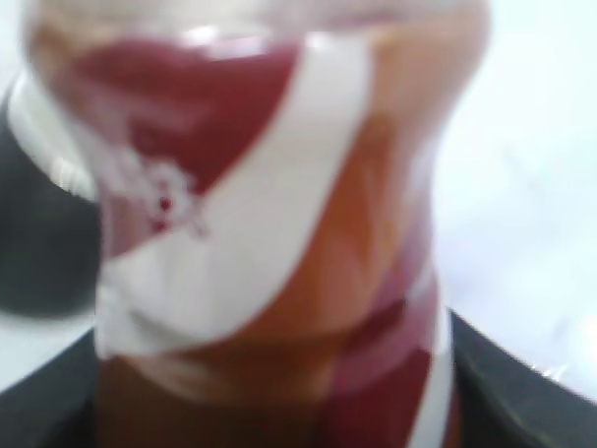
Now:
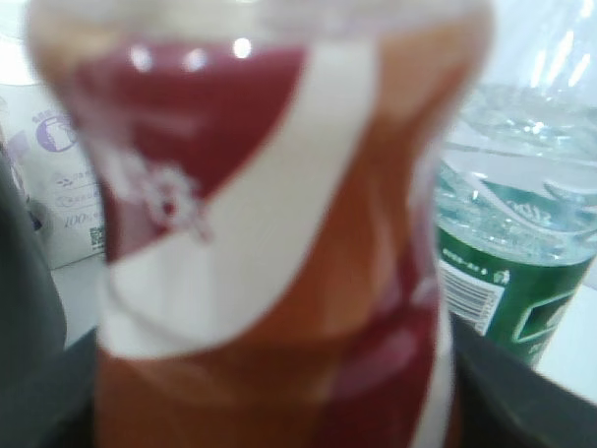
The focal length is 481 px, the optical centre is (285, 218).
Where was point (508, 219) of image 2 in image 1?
hidden
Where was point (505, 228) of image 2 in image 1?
hidden
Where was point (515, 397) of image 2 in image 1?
on the gripper
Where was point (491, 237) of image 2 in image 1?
hidden
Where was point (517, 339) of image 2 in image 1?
out of view
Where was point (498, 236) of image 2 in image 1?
hidden
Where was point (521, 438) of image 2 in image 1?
on the gripper
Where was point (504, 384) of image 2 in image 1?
on the gripper
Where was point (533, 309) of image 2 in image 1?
out of view
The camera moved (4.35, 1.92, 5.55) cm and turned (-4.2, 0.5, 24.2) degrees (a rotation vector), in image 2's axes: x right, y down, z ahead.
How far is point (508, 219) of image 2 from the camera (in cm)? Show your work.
Same point in image 1: hidden, so can't triangulate
Estimated depth: about 14.1 cm
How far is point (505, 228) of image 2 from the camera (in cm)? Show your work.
Same point in image 1: hidden, so can't triangulate
Estimated depth: about 14.0 cm
